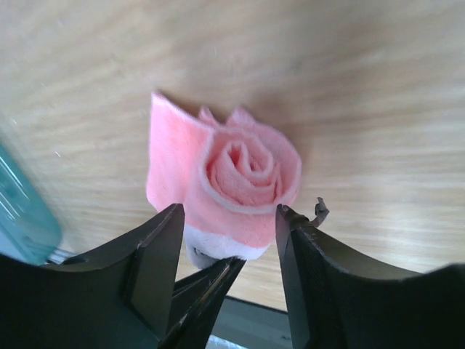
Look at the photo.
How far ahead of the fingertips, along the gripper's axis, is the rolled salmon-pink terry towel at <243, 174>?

Close to 0.034 m.

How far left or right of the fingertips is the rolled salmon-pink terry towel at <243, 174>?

Should be 0.009 m right.

